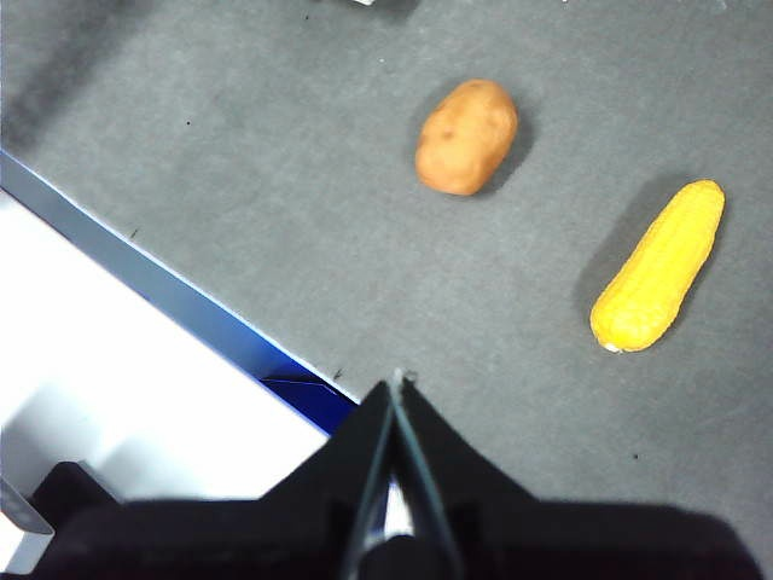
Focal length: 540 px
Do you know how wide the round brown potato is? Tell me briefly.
Roughly 6.3 cm.
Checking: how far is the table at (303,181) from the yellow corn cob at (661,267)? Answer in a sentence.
They're about 27.7 cm apart.
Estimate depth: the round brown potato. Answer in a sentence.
It's about 37.8 cm away.
